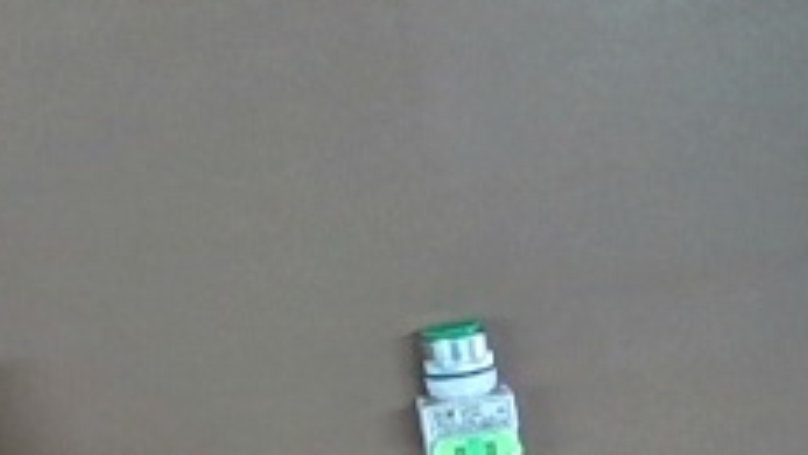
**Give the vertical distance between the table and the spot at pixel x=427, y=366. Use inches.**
It's 0.7 in up.

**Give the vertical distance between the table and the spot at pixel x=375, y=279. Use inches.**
Its height is 0.0 in.

